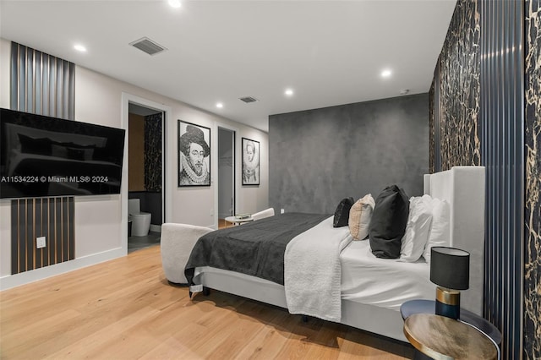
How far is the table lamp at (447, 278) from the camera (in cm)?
114.5
